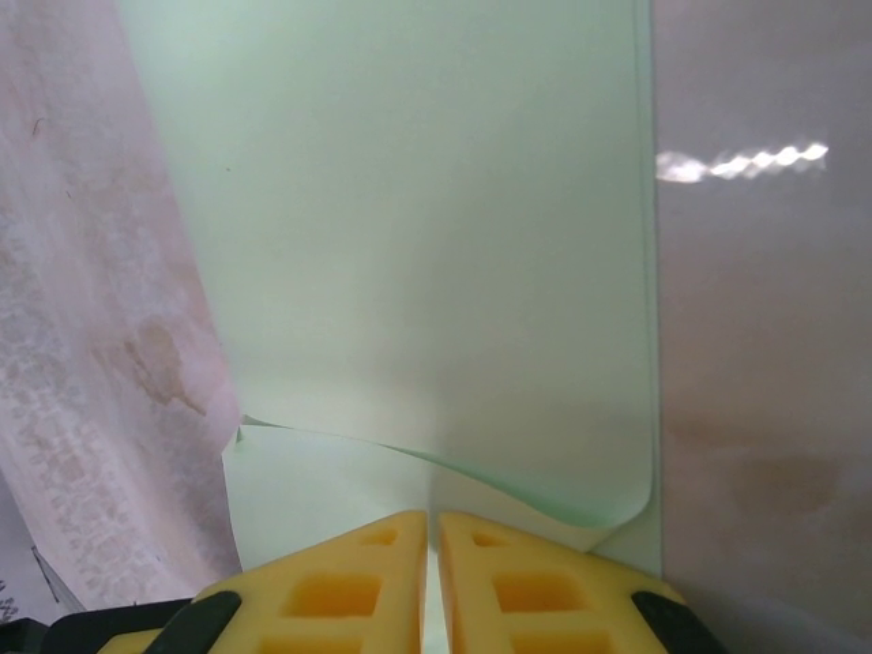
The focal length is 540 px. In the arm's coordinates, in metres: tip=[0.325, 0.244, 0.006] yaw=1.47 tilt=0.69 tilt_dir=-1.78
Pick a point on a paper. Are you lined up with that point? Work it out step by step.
Paper: at (413, 180)
Where the gripper would land, going straight down: (440, 534)
Gap right in the picture ≈ -0.002 m
Gap up in the picture ≈ 0.059 m
Picture right, in the arm's axes = (cos(yaw), sin(yaw)) = (cos(1.47), sin(1.47)) = (0.101, 0.995)
Picture up, in the arm's axes = (-sin(yaw), cos(yaw)) = (-0.995, 0.101)
Move = gap right · picture right + gap up · picture up = -0.002 · (0.101, 0.995) + 0.059 · (-0.995, 0.101) = (-0.059, 0.004) m
Target = tip + move = (0.325, 0.244) + (-0.059, 0.004) = (0.266, 0.248) m
Distance to move = √((-0.059)² + 0.004²) = 0.059 m
Lined up (within 0.02 m)? 0.059 ≥ 0.02, so no
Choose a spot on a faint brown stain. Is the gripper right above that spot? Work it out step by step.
Faint brown stain: at (788, 484)
Where the gripper would land, going straight down: (440, 534)
Gap right in the picture ≈ 0.046 m
Gap up in the picture ≈ 0.033 m
Picture right, in the arm's axes = (cos(yaw), sin(yaw)) = (cos(1.47), sin(1.47)) = (0.101, 0.995)
Picture up, in the arm's axes = (-sin(yaw), cos(yaw)) = (-0.995, 0.101)
Move = gap right · picture right + gap up · picture up = 0.046 · (0.101, 0.995) + 0.033 · (-0.995, 0.101) = (-0.028, 0.049) m
Target = tip + move = (0.325, 0.244) + (-0.028, 0.049) = (0.297, 0.293) m
Distance to move = √((-0.028)² + 0.049²) = 0.056 m
Lined up (within 0.02 m)? 0.056 ≥ 0.02, so no
